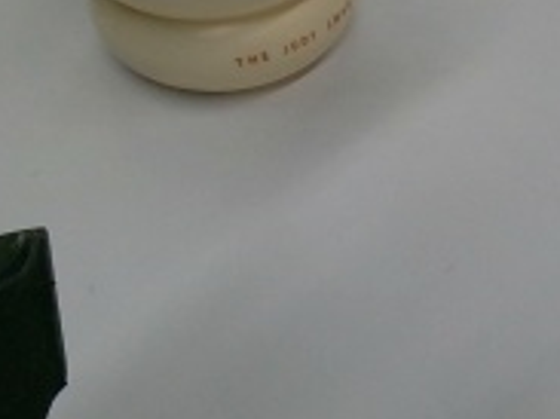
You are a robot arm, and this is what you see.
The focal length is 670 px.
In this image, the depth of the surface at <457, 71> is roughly 25 cm.
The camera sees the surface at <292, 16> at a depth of 23 cm.
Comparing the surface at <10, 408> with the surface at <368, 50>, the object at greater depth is the surface at <368, 50>.
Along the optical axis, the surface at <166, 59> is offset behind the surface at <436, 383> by 6 cm.
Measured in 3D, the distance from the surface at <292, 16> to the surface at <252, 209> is 7 cm.
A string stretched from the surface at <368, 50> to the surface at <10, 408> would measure 21 cm.
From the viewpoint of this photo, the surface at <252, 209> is 22 cm away.
